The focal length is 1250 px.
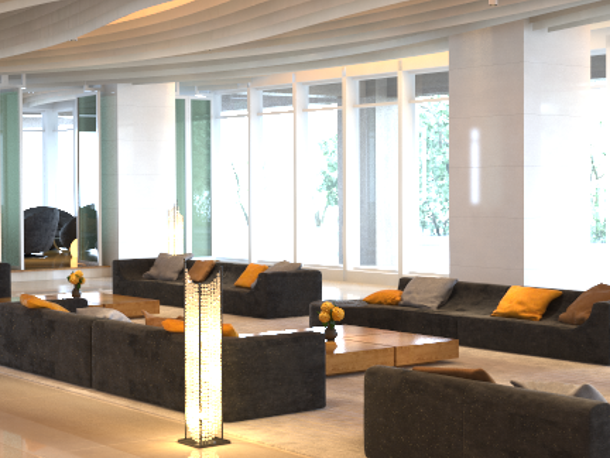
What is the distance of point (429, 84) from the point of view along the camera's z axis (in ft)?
66.0

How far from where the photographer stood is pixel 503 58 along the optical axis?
15.4 m

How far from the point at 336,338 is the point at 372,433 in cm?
437

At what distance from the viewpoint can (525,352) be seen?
1215cm

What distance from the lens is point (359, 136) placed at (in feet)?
70.5

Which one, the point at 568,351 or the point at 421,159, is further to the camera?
the point at 421,159

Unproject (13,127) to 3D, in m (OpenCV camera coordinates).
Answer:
(-5.14, -1.78, 21.88)

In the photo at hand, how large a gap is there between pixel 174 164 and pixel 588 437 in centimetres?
1773

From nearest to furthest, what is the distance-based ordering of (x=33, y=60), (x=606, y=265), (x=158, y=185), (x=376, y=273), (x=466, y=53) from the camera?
(x=466, y=53)
(x=606, y=265)
(x=33, y=60)
(x=376, y=273)
(x=158, y=185)

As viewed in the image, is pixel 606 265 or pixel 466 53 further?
pixel 606 265

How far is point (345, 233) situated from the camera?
70.5 ft

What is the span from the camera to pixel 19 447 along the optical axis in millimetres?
7971

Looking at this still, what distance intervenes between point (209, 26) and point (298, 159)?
21.8 feet

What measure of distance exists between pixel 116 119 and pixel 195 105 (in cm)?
211

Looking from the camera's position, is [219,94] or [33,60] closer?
[33,60]

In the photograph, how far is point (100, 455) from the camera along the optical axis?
7.72m

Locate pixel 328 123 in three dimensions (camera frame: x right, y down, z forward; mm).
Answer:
(405, -1859, 22121)

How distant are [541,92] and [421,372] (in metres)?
8.74

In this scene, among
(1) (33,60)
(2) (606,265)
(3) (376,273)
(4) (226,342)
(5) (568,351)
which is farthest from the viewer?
(3) (376,273)

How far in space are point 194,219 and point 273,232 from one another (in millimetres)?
1785

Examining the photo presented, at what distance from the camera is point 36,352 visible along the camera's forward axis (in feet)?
35.6

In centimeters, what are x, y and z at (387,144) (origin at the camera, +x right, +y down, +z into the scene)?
(137, -140, 2094)

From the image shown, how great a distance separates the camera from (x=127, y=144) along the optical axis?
2274cm
